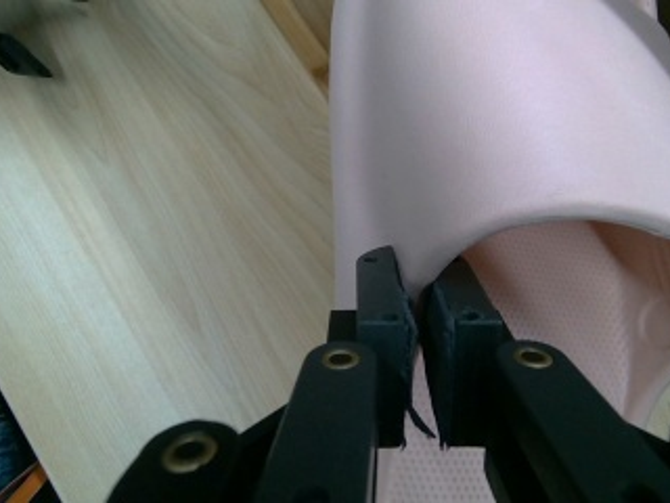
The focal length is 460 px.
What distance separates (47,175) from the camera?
0.345 meters

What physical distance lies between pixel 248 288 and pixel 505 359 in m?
0.290

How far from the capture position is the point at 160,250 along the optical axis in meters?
0.342

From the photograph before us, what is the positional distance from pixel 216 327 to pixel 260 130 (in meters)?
0.157

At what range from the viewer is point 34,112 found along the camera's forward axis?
1.162 feet

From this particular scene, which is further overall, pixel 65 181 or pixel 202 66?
pixel 202 66

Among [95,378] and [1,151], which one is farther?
[1,151]

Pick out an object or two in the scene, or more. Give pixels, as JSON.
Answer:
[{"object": "pink slipper", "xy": [511, 135]}]

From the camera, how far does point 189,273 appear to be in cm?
34.0

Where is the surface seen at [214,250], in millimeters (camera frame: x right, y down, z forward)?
(-88, -1, 346)

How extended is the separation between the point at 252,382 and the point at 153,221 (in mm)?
138

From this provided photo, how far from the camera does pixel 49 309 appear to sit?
12.78 inches

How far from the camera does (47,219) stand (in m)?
0.338

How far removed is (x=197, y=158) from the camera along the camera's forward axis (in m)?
0.359

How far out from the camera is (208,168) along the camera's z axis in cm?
35.9

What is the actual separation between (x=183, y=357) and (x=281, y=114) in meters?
0.202

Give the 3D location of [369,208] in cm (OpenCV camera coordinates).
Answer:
(1.0, -1.2, 13.1)

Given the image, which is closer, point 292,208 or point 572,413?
point 572,413
